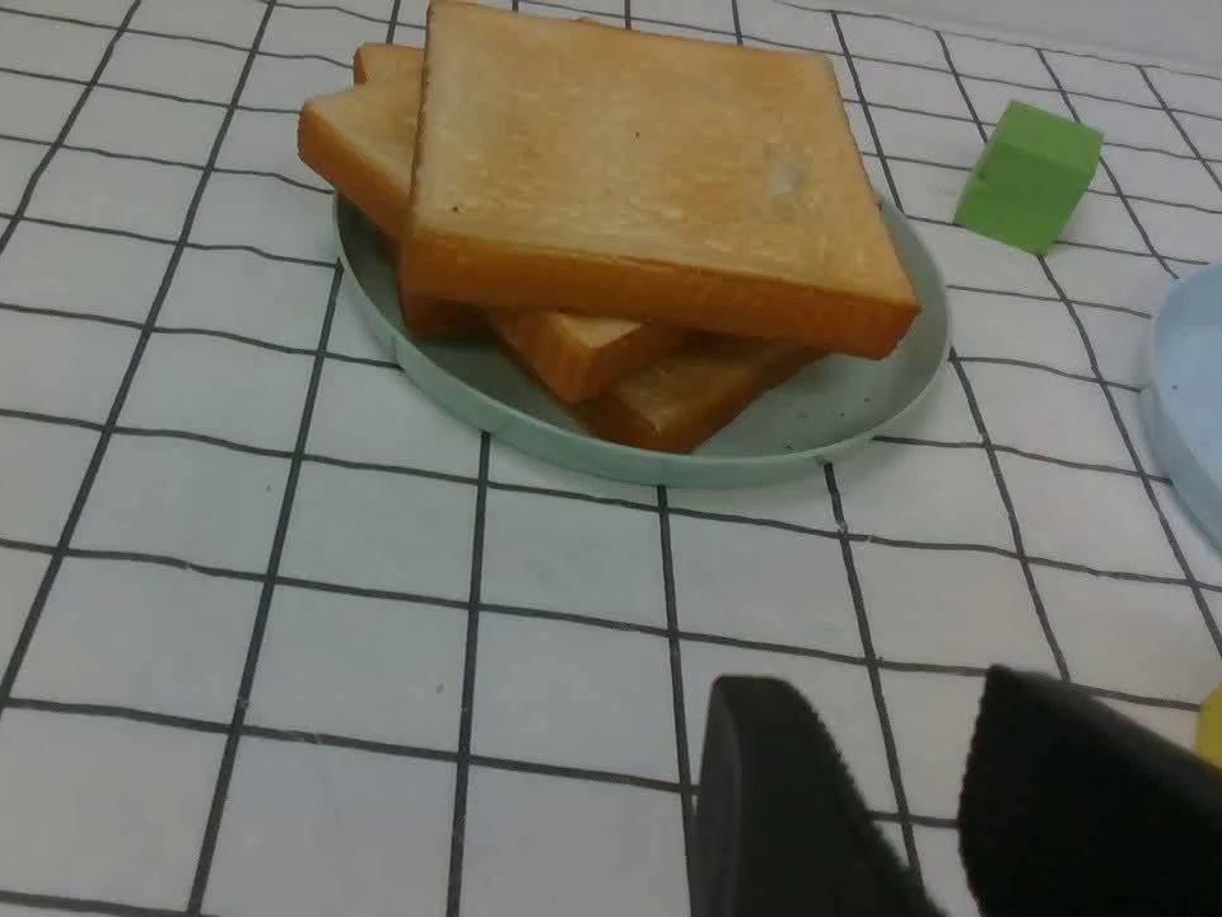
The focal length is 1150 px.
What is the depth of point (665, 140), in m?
0.290
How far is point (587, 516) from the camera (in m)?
0.294
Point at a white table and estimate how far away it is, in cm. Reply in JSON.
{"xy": [168, 662], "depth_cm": 24.7}
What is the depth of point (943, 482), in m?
0.321
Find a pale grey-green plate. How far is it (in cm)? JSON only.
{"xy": [792, 452], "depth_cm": 30.1}
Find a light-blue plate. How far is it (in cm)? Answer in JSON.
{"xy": [1207, 394], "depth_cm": 36.3}
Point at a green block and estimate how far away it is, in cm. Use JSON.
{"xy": [1030, 177], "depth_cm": 39.3}
